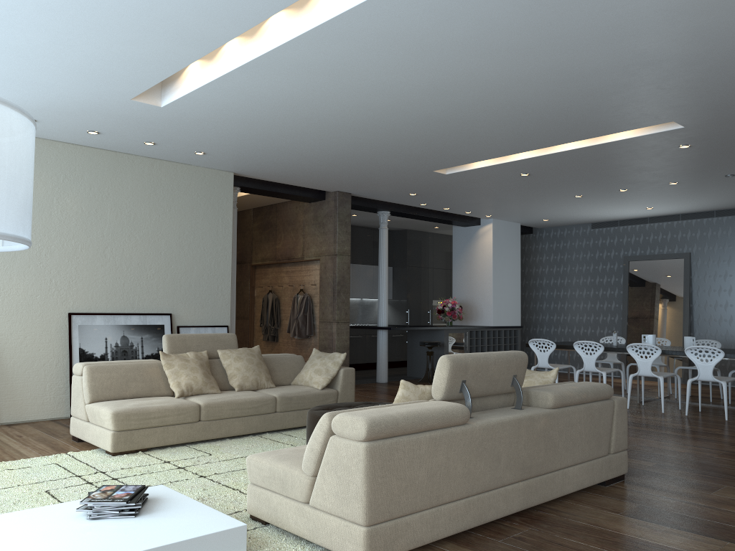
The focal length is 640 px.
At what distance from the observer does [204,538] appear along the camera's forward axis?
2.82 metres

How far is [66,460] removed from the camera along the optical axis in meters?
4.85

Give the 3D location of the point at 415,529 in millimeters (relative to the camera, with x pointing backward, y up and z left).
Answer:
(-3052, -1220, -232)

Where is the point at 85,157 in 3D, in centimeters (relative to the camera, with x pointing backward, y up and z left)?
(-710, 132, 314)

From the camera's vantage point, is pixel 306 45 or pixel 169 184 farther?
pixel 169 184

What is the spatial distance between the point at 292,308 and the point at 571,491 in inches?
266

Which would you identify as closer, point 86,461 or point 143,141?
point 86,461

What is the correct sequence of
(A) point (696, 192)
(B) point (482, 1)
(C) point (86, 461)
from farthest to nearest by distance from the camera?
(A) point (696, 192) → (C) point (86, 461) → (B) point (482, 1)

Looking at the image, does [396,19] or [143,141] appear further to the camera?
[143,141]

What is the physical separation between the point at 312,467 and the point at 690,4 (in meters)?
3.38

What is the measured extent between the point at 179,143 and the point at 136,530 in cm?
495

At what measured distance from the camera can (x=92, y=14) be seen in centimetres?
393

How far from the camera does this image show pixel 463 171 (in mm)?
8152

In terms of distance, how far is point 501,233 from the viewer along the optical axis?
1237cm

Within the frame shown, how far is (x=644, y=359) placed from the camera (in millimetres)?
7880

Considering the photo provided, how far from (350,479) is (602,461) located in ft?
7.17

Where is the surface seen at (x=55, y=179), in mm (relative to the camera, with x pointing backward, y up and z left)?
(-6872, 1042, 3367)

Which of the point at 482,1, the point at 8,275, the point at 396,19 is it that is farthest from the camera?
the point at 8,275

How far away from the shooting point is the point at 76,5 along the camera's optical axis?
381 centimetres

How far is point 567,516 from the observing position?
3.71 metres

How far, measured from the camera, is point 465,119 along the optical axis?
19.6 feet

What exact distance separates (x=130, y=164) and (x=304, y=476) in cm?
543

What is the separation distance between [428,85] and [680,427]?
4.49 m
